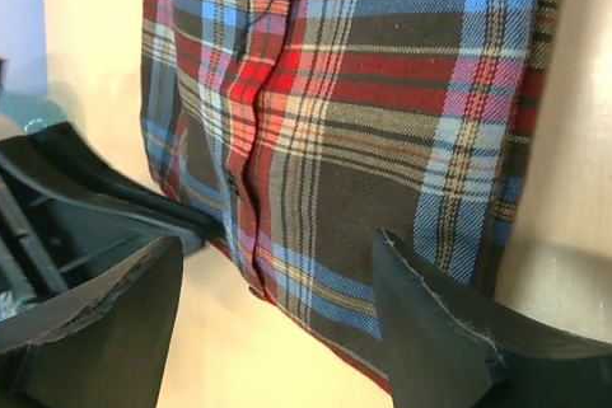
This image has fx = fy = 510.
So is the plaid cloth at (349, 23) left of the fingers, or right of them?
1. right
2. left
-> 1
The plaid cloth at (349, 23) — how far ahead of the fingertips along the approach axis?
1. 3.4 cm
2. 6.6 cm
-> 2
